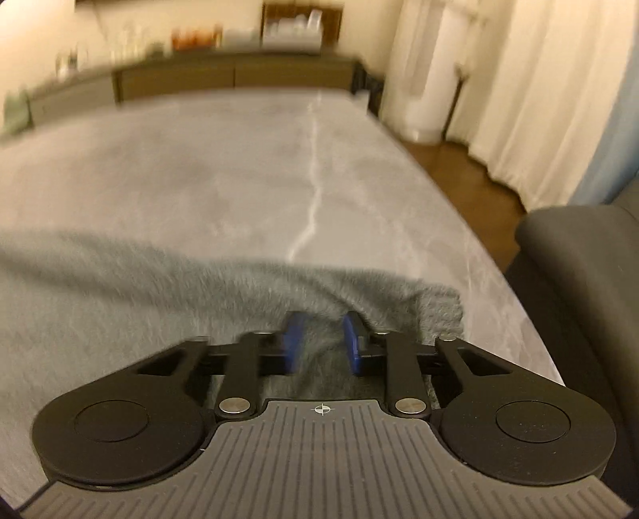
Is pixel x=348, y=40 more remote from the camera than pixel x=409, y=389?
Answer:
yes
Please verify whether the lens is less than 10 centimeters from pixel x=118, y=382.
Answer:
yes
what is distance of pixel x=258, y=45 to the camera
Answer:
125.2 centimeters
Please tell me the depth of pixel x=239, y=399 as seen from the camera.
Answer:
6.2 centimeters
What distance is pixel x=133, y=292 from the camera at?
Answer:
17.4 centimeters
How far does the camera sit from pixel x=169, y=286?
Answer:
17.6 centimeters
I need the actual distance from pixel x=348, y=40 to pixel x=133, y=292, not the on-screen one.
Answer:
177.9 centimeters
